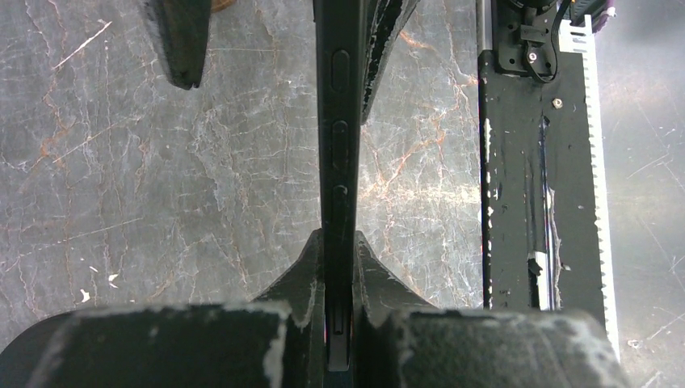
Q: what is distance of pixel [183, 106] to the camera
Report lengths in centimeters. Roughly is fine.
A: Maybe 33cm.
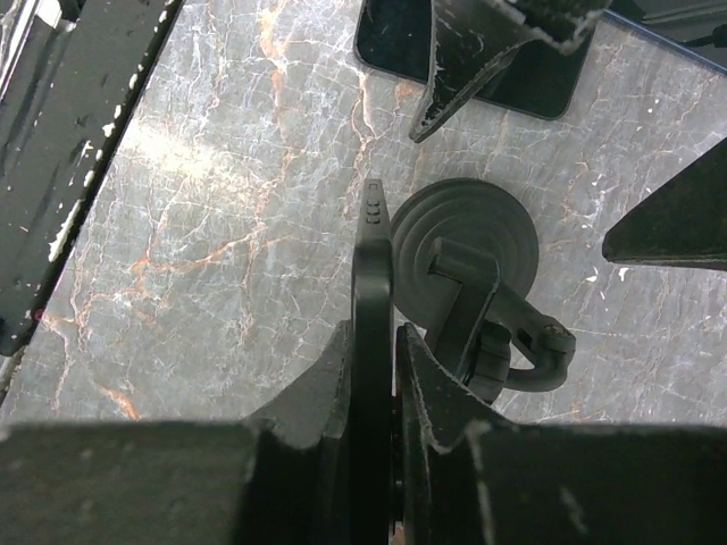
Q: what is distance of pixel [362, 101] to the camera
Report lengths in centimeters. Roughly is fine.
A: Maybe 31cm.
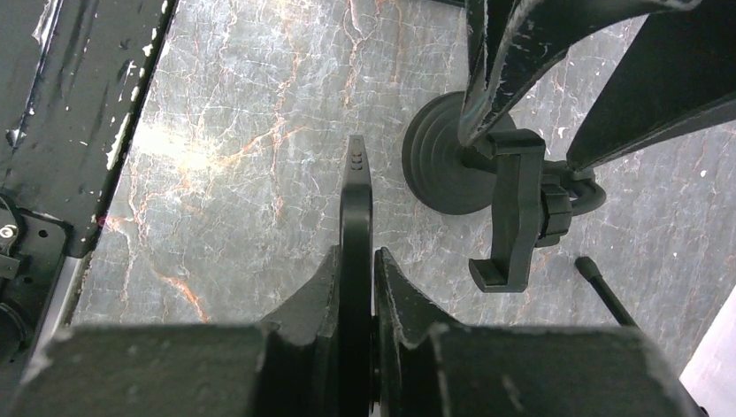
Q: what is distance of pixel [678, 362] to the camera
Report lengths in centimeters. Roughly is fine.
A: Maybe 51cm.
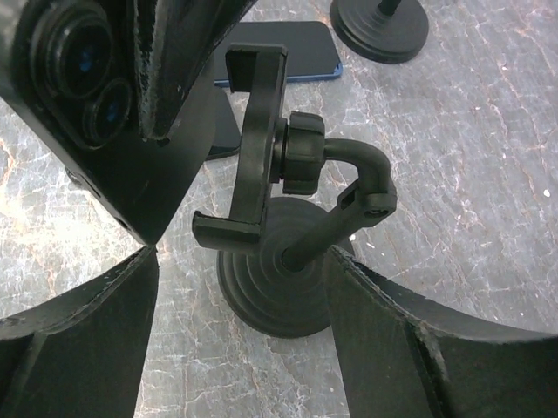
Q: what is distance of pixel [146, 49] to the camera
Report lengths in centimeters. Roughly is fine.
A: Maybe 8cm.
